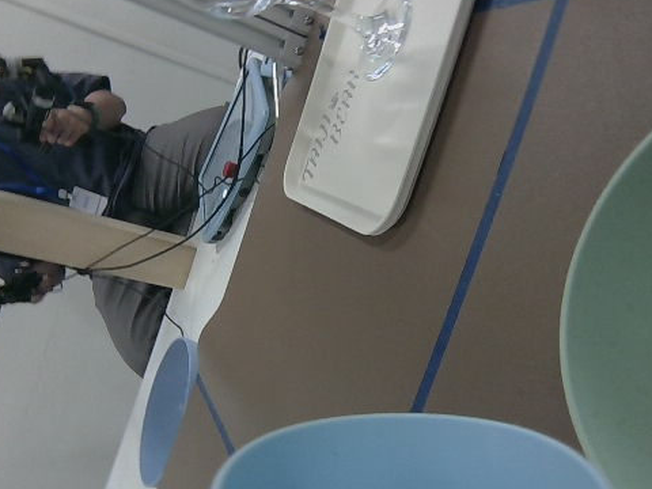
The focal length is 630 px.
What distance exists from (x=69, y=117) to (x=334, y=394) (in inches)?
46.20

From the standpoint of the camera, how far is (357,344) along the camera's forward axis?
16.86 inches

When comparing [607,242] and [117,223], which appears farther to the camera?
[117,223]

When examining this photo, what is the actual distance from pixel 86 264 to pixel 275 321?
79.3 cm

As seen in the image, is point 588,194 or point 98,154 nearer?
point 588,194

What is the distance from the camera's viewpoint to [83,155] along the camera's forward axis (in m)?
1.570

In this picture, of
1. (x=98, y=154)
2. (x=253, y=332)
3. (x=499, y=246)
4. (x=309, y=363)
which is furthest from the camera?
(x=98, y=154)

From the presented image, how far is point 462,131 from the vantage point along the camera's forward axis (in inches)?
15.03

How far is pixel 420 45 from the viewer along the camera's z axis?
453 mm

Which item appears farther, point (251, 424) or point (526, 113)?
point (251, 424)

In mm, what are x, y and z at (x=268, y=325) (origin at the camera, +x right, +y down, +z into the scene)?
(-53, 74, 580)

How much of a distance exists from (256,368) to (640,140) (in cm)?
40.2

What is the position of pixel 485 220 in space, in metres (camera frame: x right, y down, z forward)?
(0.087, -0.013, 0.341)

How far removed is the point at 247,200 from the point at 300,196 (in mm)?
522

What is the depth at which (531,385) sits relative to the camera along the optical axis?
0.282m

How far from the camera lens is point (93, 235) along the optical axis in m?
1.234

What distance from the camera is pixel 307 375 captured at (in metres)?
0.482

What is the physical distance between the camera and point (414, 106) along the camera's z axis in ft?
1.433

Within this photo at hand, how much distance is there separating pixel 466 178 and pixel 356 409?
6.46 inches

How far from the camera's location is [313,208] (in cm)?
52.4

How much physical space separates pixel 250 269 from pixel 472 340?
37.0cm

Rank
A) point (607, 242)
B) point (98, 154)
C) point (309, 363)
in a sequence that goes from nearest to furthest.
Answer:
1. point (607, 242)
2. point (309, 363)
3. point (98, 154)

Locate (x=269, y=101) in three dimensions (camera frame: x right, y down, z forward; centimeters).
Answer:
(-9.1, -23.3, 103.8)
